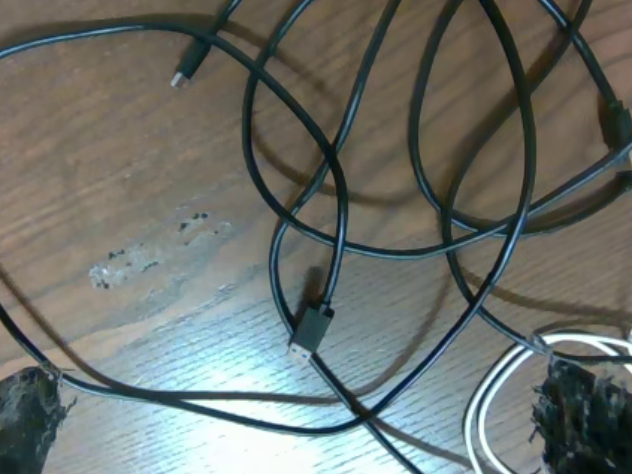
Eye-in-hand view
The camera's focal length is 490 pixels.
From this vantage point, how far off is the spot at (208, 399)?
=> 268 mm
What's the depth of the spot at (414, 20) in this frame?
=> 238 mm
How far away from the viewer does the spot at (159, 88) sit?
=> 237 mm
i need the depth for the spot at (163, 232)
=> 250 mm
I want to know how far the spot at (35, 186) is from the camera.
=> 242 mm
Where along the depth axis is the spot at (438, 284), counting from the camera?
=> 264 mm
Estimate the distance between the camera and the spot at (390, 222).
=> 256 mm
